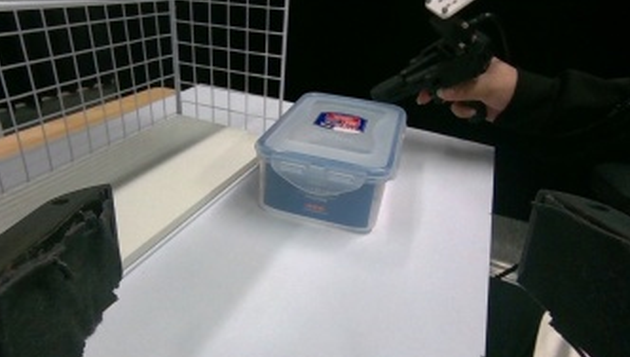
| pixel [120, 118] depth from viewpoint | 531 millimeters. |
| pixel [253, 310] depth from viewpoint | 281 millimeters. |
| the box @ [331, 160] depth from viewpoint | 356 millimeters. |
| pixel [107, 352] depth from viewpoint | 236 millimeters. |
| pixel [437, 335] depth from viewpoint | 281 millimeters. |
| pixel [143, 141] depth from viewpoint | 473 millimeters. |
